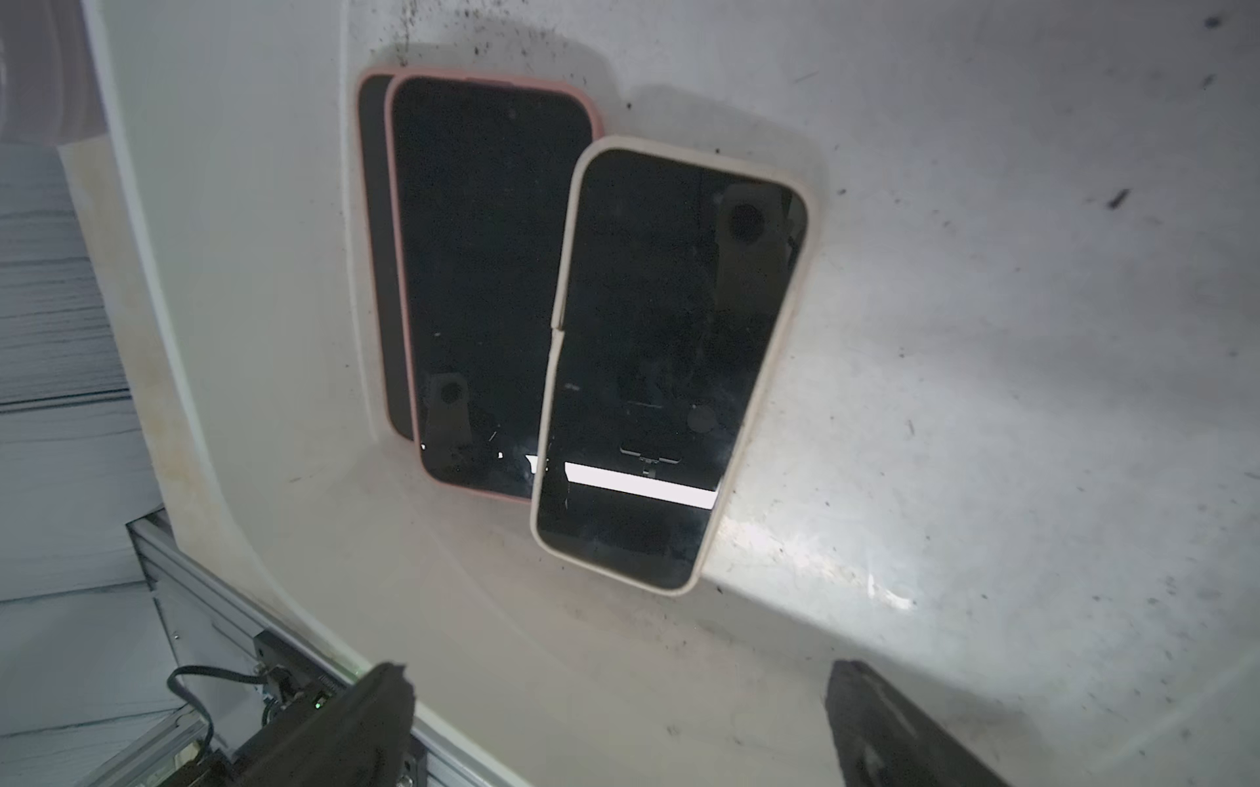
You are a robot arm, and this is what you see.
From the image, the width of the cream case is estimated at 3.1 inches.
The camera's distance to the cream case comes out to 6.3 inches.
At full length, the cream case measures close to 6.3 inches.
